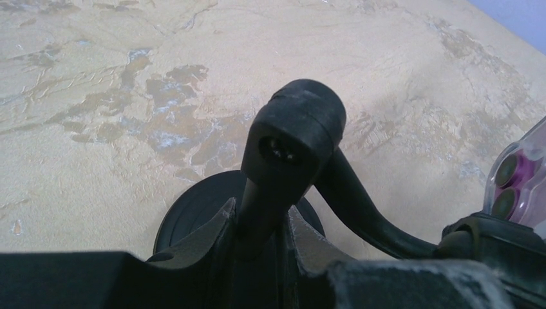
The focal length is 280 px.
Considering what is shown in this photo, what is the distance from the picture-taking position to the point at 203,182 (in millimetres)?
190

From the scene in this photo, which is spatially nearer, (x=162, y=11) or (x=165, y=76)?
(x=165, y=76)

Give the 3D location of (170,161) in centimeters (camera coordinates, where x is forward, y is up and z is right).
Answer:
(20.9, -0.4, -8.0)

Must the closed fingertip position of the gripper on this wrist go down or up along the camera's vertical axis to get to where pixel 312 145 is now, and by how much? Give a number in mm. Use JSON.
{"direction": "up", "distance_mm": 28}

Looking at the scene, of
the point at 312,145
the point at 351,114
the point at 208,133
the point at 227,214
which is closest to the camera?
the point at 312,145

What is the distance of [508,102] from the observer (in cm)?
35.4

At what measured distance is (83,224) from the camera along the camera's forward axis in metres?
0.174

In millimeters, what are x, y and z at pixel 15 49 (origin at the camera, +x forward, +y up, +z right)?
(229, 90, -218)

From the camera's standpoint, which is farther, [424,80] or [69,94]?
[424,80]

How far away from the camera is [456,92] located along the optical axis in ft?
1.111

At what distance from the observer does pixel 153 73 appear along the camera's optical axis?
248 mm

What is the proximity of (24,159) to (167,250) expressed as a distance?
175 millimetres

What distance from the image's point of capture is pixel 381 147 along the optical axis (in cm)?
26.4

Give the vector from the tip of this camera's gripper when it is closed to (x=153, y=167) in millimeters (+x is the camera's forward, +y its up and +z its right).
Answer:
(56, 18, -84)

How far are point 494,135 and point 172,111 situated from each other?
1.132 ft

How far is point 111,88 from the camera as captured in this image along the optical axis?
23.0cm

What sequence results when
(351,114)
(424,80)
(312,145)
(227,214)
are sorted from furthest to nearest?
(424,80)
(351,114)
(227,214)
(312,145)

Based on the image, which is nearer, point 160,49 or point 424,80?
point 160,49

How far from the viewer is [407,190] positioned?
0.245 metres

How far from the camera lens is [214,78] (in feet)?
0.858

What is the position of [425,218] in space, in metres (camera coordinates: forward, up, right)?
(0.234, -0.052, 0.127)

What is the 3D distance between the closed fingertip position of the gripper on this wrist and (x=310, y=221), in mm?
65

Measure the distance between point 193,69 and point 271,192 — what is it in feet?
0.679

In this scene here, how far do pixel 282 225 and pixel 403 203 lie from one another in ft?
0.536

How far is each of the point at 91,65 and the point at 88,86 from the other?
0.079 feet

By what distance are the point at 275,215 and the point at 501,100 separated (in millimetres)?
391

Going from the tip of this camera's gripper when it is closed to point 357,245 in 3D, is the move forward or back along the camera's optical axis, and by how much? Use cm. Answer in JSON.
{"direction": "forward", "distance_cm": 6.0}
